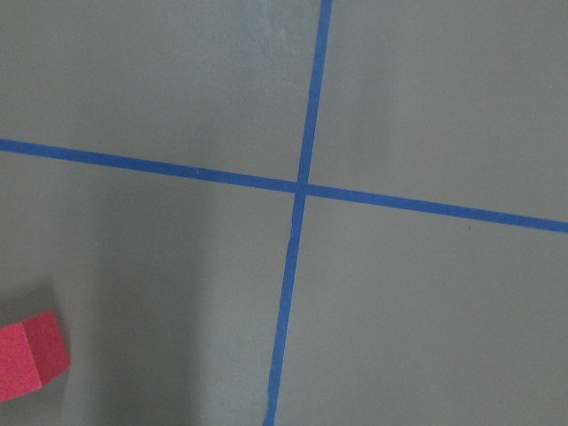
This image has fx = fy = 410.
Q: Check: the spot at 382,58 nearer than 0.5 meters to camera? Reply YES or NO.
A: YES
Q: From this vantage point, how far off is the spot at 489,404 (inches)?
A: Depth: 14.9 inches.
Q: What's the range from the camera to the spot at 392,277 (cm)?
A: I'd say 37.6 centimeters.
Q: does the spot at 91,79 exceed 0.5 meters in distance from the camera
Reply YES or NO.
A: NO
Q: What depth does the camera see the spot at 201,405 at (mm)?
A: Somewhere near 357 millimeters.
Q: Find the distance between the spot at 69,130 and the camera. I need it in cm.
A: About 35.7 centimeters.
